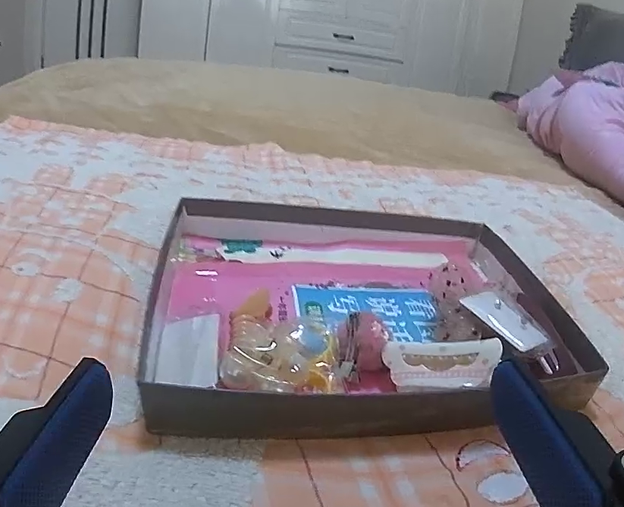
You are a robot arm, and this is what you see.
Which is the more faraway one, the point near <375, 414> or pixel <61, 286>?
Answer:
pixel <61, 286>
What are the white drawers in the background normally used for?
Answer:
They are normally used for storing things such as clothes or household items.
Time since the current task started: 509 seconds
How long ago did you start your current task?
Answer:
I started my current task 509 seconds ago.
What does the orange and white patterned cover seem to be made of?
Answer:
Soft fabric
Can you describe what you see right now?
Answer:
A shallow dark-edged box holding assorted small items and pink and blue printed pieces sits on an orange and white patterned cover, with white cabinets behind and dark gripper fingers at the lower edges.
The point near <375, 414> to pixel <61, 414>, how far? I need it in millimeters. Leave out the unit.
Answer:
187
